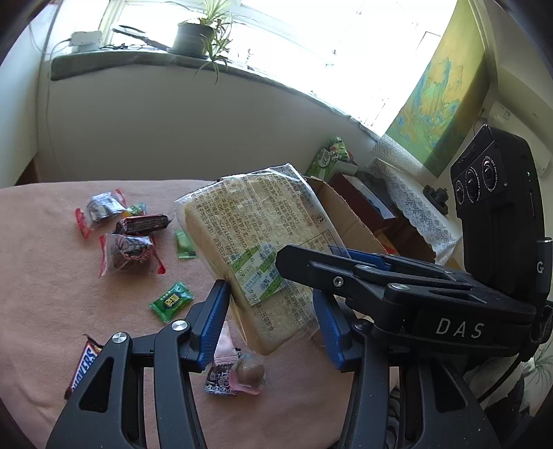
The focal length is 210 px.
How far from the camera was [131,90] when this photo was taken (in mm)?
418

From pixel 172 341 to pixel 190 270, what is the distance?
17.1 centimetres

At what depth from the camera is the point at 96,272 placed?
168 mm

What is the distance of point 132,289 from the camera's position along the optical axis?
18.0 centimetres

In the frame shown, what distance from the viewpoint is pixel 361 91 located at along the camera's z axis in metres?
1.55

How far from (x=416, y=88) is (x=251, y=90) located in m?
0.94

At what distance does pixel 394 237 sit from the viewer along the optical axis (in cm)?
131.9

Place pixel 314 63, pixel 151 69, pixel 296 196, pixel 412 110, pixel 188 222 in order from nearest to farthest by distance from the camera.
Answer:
pixel 188 222
pixel 296 196
pixel 151 69
pixel 412 110
pixel 314 63

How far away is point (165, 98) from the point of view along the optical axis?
0.50 meters

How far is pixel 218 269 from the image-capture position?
116 millimetres

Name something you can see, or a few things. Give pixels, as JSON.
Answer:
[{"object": "potted plant", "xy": [194, 35]}, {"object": "clear printed bag", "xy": [256, 249]}, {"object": "pink cloth table", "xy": [41, 294]}]

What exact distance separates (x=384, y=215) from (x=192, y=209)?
1.00m

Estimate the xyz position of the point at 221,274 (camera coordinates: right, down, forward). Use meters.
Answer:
(-0.029, 0.025, 0.116)

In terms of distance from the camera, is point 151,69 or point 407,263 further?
point 151,69

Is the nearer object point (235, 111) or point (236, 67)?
point (236, 67)

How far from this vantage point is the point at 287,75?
4.154ft

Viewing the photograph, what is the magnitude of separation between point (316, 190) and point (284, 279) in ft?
1.02

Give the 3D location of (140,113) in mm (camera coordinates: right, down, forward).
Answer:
(-405, -358, 488)
